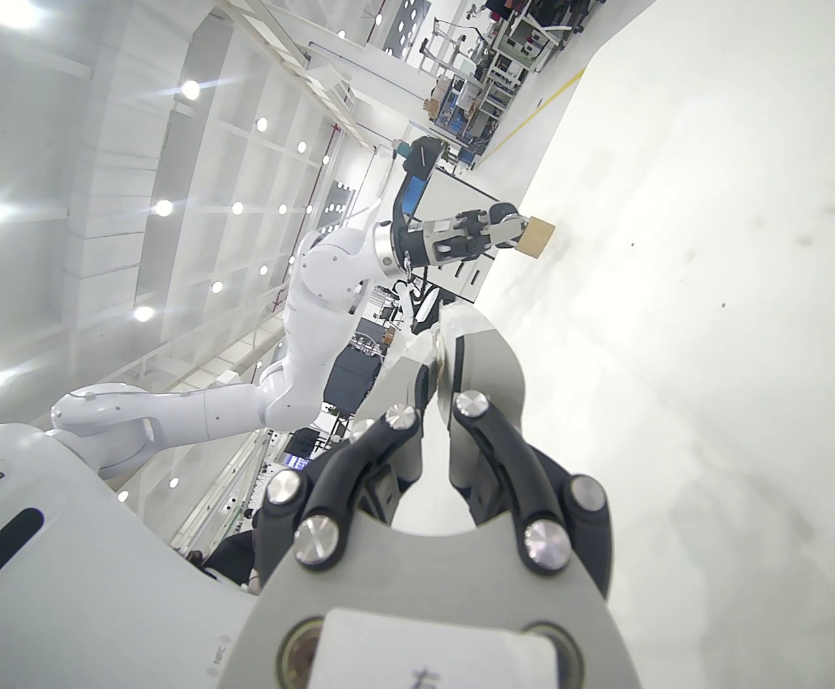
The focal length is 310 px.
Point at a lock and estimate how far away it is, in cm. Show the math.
Pixel: (540, 238)
Edges: (527, 254), (543, 221)
Apparent size = √((543 - 527)² + (254 - 221)²) = 37 px
True size ≈ 4.4 cm
Depth = focal length · true size / apparent size = 310 · 4.4 / 37 = 36.9 cm
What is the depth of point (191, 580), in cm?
32.8
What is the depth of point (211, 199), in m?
3.896
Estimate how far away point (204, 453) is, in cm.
486.2
